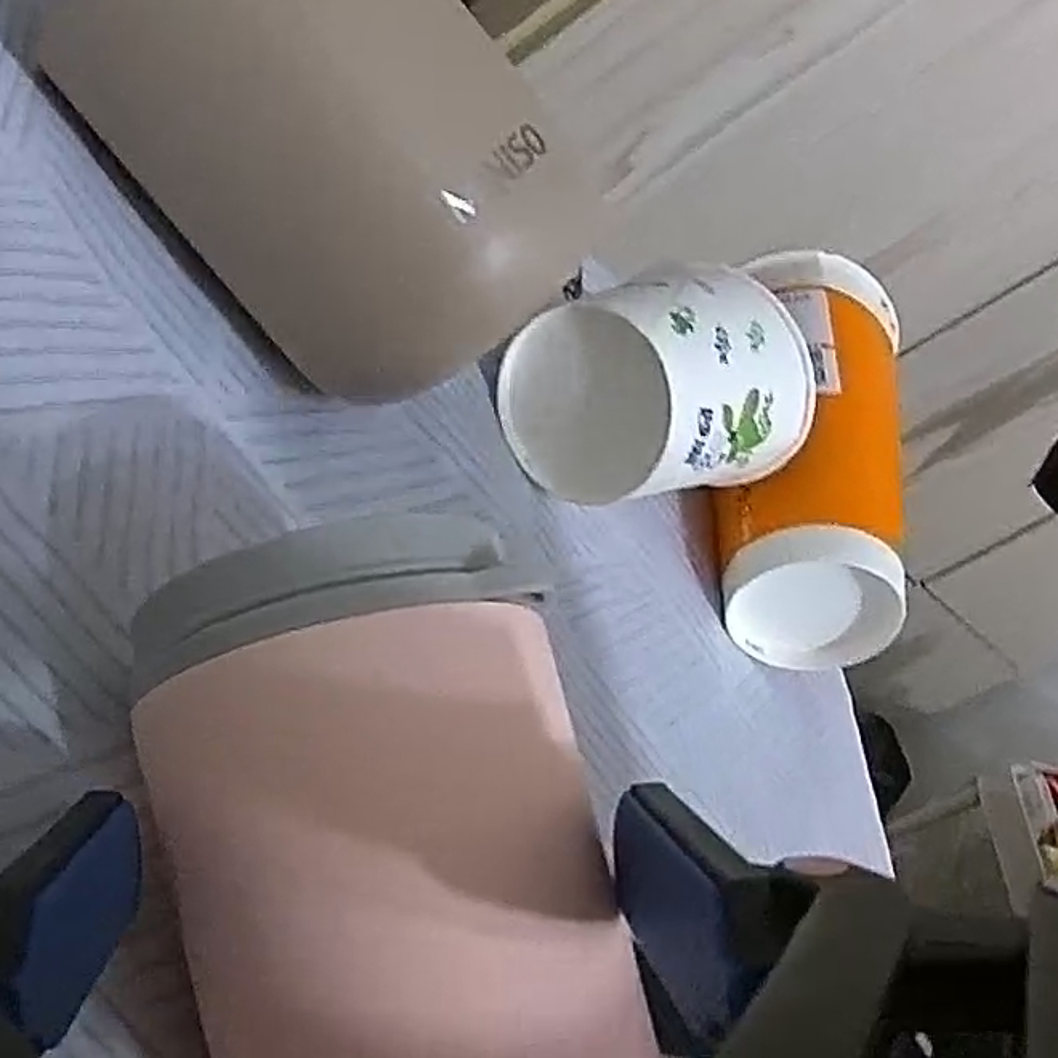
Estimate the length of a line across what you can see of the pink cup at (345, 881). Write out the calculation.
Actual size ≈ 5.4 cm
Edges: (180, 925), (594, 817)
Size in the image = √((594 − 180)² + (925 − 817)²) = 428 px
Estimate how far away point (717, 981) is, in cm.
10.6
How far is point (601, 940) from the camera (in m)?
0.140
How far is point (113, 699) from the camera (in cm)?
18.4
